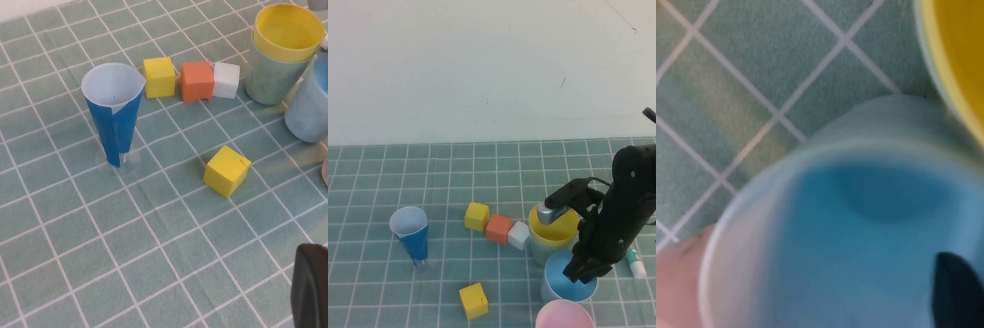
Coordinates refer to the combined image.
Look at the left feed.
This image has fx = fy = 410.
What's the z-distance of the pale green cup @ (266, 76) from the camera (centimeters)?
Approximately 49.5 centimeters.
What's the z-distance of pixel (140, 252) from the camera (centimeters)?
Approximately 42.8 centimeters.
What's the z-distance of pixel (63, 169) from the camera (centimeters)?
Approximately 48.0 centimeters.
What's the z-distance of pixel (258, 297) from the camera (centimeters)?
Approximately 40.8 centimeters.
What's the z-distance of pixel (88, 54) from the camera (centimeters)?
Approximately 58.3 centimeters.
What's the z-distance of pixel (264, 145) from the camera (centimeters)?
Approximately 50.9 centimeters.
